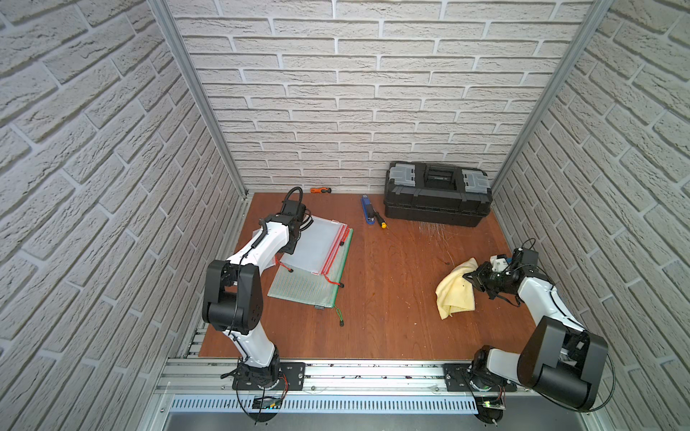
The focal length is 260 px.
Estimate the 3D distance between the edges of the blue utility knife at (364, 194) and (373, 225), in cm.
14.4
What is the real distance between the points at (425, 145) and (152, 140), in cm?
92.7
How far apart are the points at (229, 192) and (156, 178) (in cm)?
44.3
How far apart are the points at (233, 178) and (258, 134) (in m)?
0.252
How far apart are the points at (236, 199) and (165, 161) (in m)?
0.475
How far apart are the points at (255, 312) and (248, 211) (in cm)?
74.7
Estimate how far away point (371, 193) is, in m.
1.245
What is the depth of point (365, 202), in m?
1.151
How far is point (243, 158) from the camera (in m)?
1.126
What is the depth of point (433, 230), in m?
1.100
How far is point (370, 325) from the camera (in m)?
0.853
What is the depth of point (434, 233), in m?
1.086
